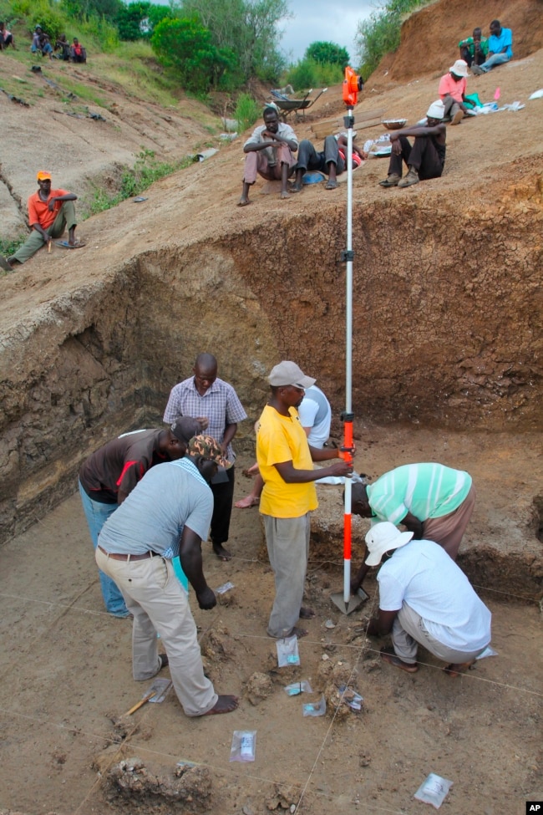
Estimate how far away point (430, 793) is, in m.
2.766
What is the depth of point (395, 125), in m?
8.172
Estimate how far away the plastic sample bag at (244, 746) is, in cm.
307.6
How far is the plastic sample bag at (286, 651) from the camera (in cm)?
367.0
